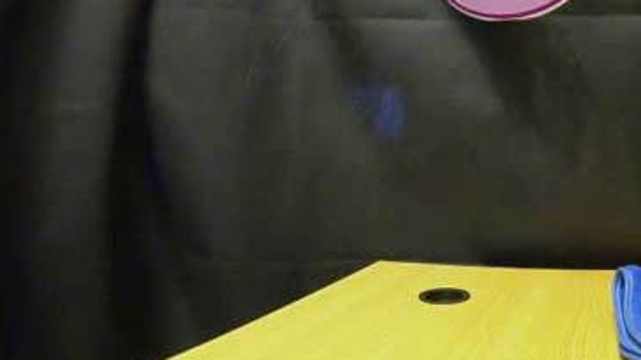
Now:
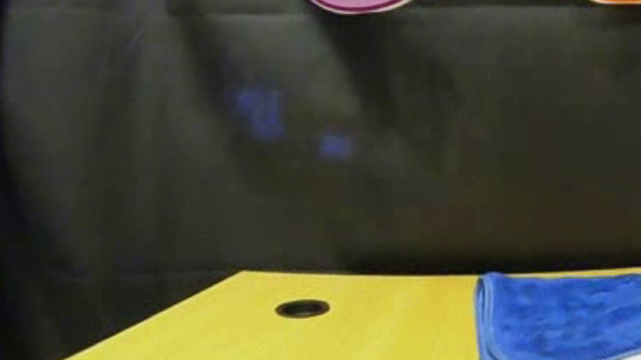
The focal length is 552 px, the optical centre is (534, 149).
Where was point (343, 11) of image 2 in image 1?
[488, 18]
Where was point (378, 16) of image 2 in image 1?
[520, 23]
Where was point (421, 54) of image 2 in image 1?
[561, 59]
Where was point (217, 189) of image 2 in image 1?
[361, 183]
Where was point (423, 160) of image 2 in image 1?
[565, 160]
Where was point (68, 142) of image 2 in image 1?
[213, 136]
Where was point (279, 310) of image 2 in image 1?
[421, 297]
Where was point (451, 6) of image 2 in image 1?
[589, 14]
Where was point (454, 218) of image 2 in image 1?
[592, 216]
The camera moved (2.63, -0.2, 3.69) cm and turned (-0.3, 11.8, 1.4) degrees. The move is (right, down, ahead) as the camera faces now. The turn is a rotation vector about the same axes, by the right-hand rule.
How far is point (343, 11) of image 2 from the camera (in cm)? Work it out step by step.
Match in image 1: (488, 18)
Lens distortion: too large to triangulate
Estimated depth ~ 58.0 cm
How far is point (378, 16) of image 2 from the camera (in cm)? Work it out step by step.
Match in image 1: (520, 23)
Lens distortion: too large to triangulate
Estimated depth ~ 58.6 cm
